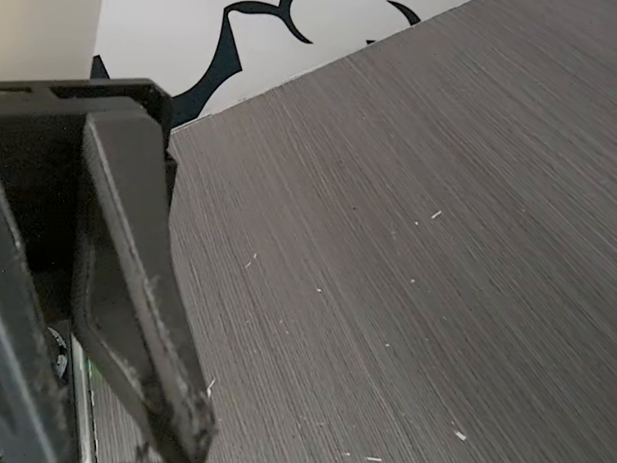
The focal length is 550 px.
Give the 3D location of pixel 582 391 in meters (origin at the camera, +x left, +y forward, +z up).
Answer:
(-0.165, 0.435, -0.093)

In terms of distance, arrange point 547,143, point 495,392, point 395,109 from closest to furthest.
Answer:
1. point 495,392
2. point 547,143
3. point 395,109

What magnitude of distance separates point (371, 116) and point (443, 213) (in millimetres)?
139

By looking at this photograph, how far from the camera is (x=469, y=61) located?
0.644m

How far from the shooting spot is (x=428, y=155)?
0.574 m

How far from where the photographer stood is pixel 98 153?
134 millimetres

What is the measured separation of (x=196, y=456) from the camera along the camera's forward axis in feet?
0.368

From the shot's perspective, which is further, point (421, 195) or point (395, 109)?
point (395, 109)

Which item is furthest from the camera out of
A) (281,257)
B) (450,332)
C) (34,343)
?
(281,257)

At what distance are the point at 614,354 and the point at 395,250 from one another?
0.496 feet

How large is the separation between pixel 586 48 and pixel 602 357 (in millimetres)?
313

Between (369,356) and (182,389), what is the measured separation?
36.0cm

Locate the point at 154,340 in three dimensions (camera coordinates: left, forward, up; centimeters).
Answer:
(3.3, 11.6, -2.2)

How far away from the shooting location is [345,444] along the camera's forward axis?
0.426 meters

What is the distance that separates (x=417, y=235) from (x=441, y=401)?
5.33 inches

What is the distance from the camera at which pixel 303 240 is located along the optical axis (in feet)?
1.750

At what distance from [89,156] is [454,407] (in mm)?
357

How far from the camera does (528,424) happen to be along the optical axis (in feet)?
1.397

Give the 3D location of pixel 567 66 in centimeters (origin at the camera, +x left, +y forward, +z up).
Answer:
(-23.5, 61.9, 15.3)

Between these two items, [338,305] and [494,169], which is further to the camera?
[494,169]

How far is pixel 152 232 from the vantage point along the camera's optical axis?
0.416 feet

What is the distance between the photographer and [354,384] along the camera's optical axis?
1.478 feet

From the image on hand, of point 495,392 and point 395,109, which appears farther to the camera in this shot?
point 395,109
